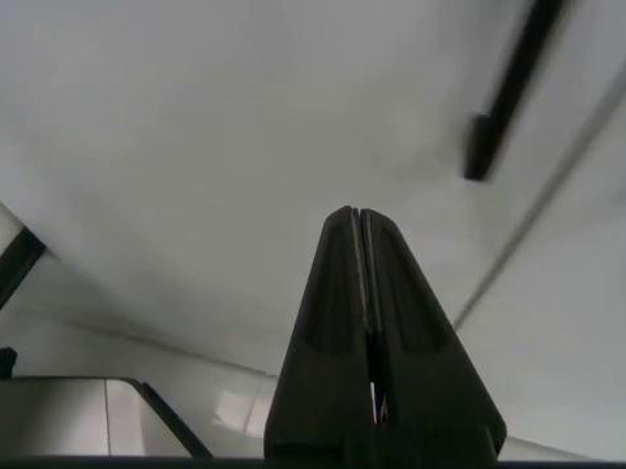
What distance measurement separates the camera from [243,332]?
474 millimetres

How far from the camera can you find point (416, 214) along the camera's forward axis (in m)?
0.225

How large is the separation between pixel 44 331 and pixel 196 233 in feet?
1.769

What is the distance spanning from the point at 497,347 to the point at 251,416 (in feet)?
1.345

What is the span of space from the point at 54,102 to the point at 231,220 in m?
0.116

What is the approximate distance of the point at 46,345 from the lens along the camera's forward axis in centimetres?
68.1

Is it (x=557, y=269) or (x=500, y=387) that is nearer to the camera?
(x=557, y=269)

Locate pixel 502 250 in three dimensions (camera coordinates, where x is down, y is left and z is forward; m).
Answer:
(0.009, -0.106, 0.233)

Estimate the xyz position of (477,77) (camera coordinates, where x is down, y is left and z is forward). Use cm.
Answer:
(-5.6, -5.9, 14.7)

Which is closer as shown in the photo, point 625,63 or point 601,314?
point 625,63

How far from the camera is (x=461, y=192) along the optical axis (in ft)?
0.663

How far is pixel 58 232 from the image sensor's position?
1.232ft

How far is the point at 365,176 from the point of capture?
0.210 metres

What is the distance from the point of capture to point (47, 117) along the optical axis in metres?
0.234

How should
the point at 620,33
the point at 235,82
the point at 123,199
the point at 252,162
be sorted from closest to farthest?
1. the point at 620,33
2. the point at 235,82
3. the point at 252,162
4. the point at 123,199

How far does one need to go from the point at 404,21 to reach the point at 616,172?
0.110m

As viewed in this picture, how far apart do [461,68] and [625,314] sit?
210 mm

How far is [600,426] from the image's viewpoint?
438 mm

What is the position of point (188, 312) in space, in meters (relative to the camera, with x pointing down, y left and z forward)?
(0.084, 0.135, 0.466)

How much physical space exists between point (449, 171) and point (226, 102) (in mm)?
105

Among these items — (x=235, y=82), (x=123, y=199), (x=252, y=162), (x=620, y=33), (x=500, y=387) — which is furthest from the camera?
(x=500, y=387)

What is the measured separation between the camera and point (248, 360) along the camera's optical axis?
1.851 feet

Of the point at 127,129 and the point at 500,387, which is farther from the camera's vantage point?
the point at 500,387
